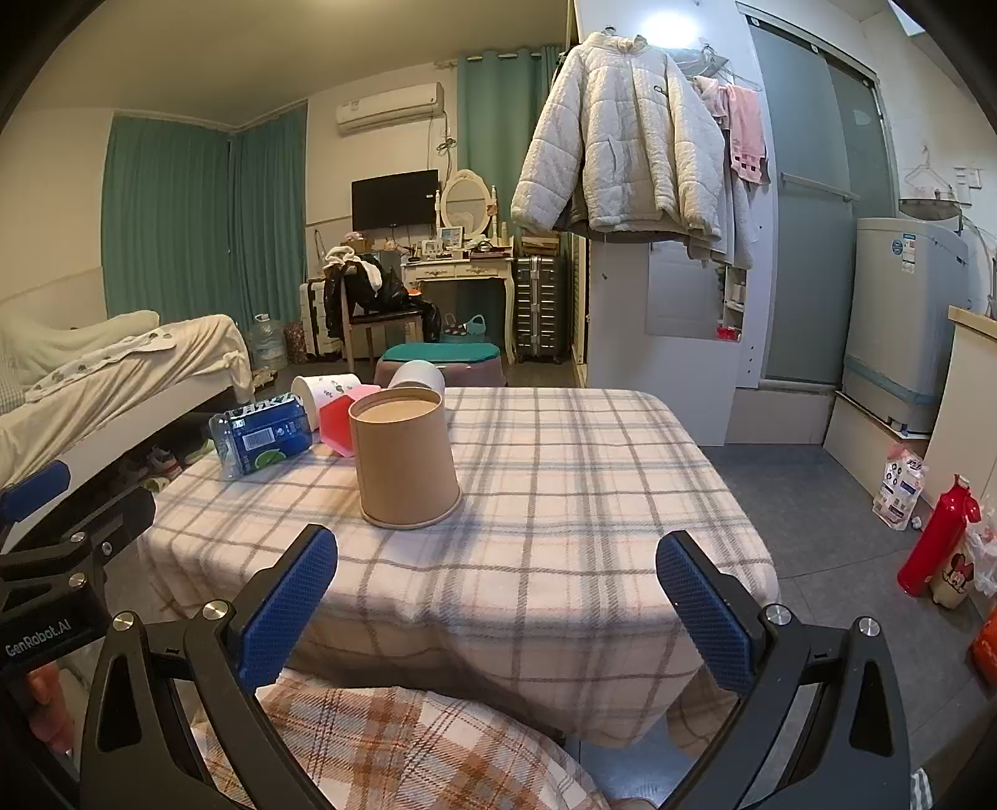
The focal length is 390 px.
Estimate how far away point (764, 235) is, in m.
1.07
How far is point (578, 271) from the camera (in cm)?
209.2
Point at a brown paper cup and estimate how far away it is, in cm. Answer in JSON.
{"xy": [406, 476], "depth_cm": 27.0}
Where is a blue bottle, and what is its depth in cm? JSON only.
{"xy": [254, 437], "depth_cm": 33.6}
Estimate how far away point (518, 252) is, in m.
2.44
